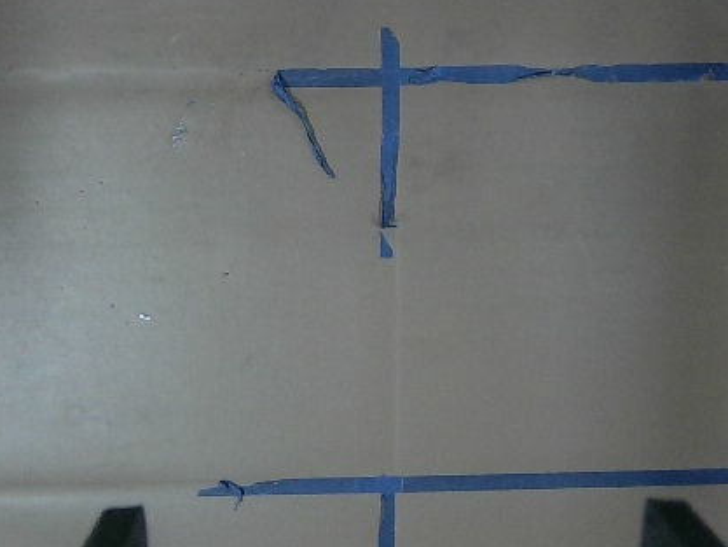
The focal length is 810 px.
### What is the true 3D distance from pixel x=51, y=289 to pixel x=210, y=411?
That's roughly 0.115 m.

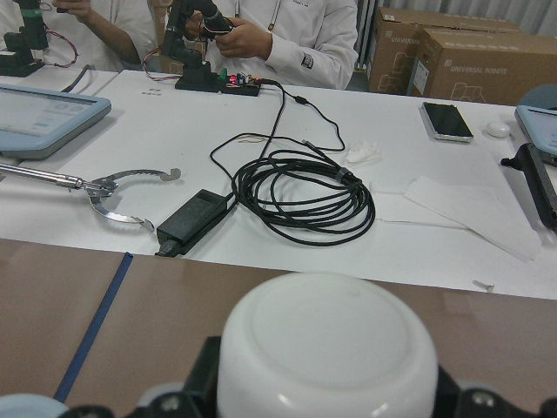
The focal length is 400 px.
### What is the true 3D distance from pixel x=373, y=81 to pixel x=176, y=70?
That's roughly 2.016 m.

